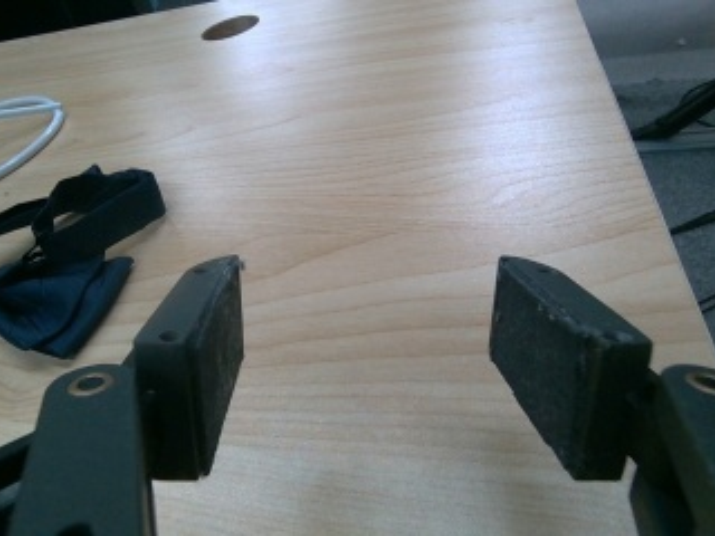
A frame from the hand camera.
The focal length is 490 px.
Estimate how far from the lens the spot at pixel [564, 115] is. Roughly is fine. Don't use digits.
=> twenty-two centimetres
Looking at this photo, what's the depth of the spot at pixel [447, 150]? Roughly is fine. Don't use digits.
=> twenty-one centimetres
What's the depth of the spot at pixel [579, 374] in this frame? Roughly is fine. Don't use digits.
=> seven centimetres
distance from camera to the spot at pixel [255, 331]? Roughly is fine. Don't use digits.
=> sixteen centimetres
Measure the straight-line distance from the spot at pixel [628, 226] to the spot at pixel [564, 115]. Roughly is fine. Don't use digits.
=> seven centimetres
